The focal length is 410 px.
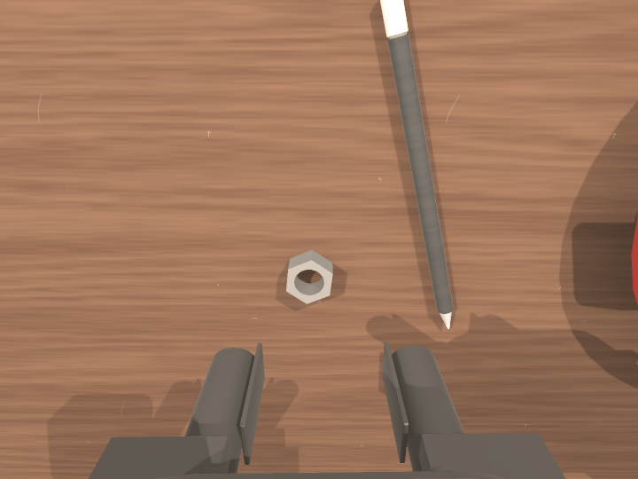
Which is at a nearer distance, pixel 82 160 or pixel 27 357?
pixel 82 160

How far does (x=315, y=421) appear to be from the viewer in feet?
0.741

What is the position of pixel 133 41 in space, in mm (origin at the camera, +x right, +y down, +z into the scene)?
(-67, -71, 146)

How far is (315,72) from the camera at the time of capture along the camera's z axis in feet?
0.491

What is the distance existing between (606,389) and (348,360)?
0.450ft

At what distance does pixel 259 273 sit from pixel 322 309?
3.5cm

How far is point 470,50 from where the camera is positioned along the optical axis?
0.146m

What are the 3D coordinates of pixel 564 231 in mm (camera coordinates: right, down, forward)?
(106, -3, 176)

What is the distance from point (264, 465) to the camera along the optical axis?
0.242 meters

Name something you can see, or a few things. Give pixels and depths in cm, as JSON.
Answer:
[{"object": "pen", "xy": [417, 151], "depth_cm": 15.4}, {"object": "nut", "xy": [309, 288], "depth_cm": 18.4}]

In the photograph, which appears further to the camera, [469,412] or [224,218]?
[469,412]

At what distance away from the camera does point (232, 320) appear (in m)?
0.198

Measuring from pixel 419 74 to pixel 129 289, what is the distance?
0.157 meters

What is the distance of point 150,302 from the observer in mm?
194

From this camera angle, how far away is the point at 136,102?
0.155 meters

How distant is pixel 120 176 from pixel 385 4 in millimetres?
121

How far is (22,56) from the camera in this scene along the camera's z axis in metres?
0.149

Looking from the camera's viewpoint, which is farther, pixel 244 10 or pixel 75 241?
pixel 75 241
